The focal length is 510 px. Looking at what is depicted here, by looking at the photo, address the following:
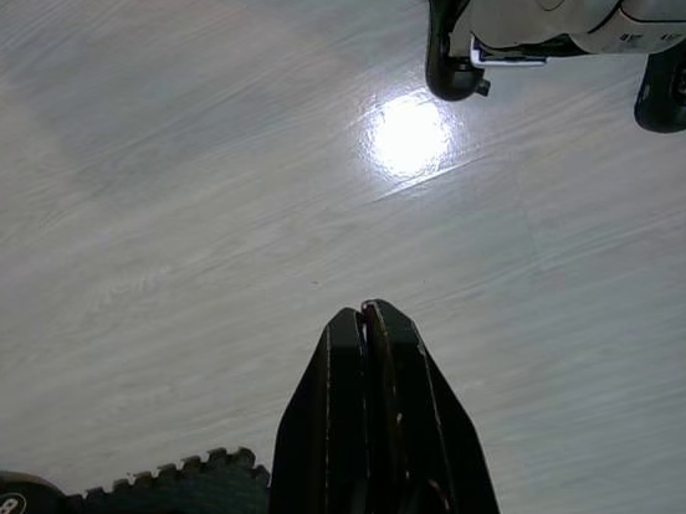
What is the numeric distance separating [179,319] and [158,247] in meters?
0.115

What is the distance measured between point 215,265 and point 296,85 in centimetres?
26.0

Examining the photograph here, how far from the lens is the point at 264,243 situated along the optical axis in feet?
2.169

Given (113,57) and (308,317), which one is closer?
(113,57)

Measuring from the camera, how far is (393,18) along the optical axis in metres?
0.548

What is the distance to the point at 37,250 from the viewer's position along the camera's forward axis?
68.0 centimetres

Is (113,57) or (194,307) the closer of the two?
(113,57)

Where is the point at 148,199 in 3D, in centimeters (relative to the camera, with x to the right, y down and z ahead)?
(-25.1, -7.4, 64.2)

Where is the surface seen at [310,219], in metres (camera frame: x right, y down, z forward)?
(-0.043, -0.048, 0.644)

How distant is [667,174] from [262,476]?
2.384ft

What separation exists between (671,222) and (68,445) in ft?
3.186

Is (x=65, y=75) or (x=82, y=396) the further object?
(x=82, y=396)

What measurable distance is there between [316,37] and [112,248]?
1.260 feet

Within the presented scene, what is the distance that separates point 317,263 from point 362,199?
10.7 centimetres

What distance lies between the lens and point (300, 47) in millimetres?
558

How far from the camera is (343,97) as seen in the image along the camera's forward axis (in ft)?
1.898

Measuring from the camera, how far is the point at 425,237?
645 mm

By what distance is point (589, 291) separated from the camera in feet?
2.172

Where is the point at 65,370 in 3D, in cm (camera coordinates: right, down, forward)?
(-43.9, 18.0, 77.4)

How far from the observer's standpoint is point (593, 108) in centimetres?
56.9

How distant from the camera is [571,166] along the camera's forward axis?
1.958 feet
